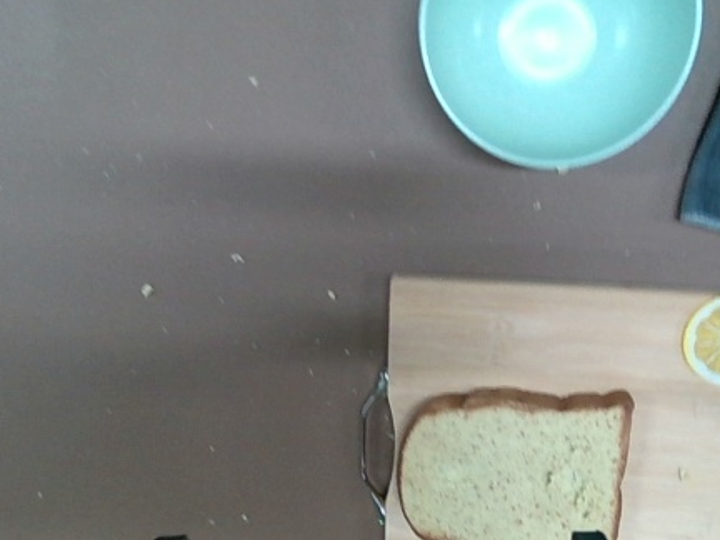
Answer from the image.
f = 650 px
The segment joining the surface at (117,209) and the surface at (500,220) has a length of 0.24 metres.
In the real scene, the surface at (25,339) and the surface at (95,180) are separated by 0.13 metres, point to point.
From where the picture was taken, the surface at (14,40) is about 0.41 metres away.
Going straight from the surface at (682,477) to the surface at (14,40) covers 0.49 metres.
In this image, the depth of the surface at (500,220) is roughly 0.38 metres.
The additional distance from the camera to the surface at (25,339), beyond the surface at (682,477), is 0.07 metres.
